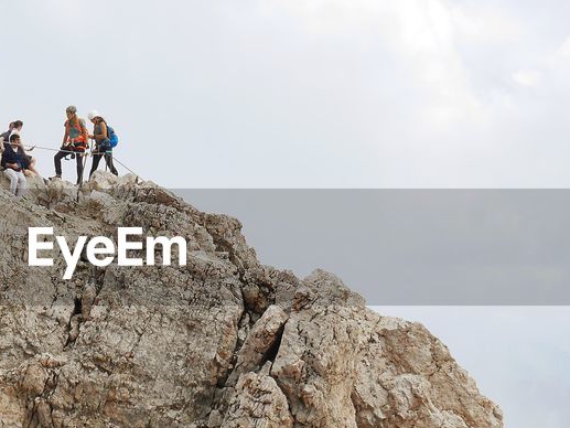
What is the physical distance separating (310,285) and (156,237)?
385 cm

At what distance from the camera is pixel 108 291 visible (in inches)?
949

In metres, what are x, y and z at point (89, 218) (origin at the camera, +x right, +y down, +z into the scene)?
(-4.74, 0.13, 25.48)

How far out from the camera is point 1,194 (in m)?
24.7

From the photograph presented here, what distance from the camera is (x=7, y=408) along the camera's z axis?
866 inches

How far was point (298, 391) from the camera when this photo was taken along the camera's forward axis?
21.5m

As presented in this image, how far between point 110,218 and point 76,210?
2.85 ft

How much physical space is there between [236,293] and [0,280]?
5.42 meters

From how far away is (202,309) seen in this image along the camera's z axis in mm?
24150

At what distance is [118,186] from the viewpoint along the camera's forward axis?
86.8 ft

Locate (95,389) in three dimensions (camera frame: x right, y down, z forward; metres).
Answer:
(-4.09, 3.80, 22.52)

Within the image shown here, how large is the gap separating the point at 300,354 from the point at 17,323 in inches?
250

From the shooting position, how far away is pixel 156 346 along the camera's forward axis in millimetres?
23406

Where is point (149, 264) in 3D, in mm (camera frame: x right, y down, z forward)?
(-3175, 1180, 24598)

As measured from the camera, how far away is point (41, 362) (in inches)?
887

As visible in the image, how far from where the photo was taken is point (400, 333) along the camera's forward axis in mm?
24633

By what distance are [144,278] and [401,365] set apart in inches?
245

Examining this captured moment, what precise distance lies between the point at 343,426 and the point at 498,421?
183 inches
